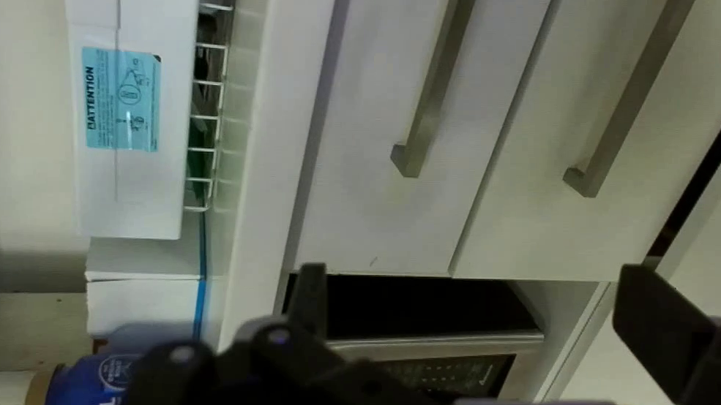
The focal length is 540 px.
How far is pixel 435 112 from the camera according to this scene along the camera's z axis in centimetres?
37.9

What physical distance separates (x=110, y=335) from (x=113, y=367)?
6.9 centimetres

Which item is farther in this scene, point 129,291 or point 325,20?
point 129,291

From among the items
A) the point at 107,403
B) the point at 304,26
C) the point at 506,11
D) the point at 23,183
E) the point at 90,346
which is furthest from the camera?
the point at 23,183

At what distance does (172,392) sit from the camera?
0.10m

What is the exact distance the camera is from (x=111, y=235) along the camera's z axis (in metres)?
0.56

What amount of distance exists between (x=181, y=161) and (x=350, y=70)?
24.9cm

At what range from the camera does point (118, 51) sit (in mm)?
466

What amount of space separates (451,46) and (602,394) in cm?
56.6

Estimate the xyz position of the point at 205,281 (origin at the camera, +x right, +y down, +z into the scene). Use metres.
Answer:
(-0.169, 0.087, 0.586)

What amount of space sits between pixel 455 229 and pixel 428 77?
144 mm

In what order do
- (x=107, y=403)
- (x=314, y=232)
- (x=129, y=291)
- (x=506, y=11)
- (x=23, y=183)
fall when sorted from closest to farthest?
(x=506, y=11)
(x=314, y=232)
(x=107, y=403)
(x=129, y=291)
(x=23, y=183)

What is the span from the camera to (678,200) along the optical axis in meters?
0.52

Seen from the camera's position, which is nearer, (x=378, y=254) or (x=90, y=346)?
(x=378, y=254)

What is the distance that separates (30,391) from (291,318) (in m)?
0.52

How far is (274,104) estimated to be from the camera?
338mm

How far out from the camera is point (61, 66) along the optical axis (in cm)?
87.9

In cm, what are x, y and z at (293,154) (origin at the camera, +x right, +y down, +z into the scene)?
(-4.4, -3.2, 35.9)

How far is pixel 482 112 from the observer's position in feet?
1.33

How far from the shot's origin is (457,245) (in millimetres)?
473

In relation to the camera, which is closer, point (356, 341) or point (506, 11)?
point (506, 11)

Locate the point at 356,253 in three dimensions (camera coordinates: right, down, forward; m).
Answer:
(-0.003, 0.042, 0.439)

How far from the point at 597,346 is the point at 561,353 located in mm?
53
